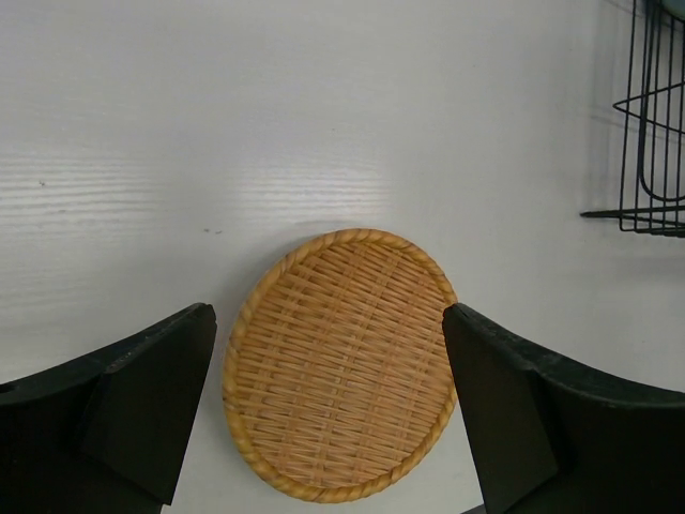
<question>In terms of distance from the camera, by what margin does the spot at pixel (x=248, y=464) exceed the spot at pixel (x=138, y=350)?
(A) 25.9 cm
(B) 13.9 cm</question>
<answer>B</answer>
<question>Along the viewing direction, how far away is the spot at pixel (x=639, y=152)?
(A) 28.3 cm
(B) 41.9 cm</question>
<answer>B</answer>
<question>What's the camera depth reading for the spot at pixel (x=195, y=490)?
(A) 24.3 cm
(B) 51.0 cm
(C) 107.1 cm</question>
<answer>A</answer>
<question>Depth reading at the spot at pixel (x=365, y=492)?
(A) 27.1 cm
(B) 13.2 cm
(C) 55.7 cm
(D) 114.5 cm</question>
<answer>A</answer>
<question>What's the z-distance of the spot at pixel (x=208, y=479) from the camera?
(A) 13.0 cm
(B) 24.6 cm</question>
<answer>B</answer>
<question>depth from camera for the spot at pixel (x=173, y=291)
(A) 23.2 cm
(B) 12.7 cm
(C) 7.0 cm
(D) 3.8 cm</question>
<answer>A</answer>
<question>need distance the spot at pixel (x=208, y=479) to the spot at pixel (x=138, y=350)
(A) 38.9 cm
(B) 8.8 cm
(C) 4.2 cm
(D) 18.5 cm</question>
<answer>D</answer>
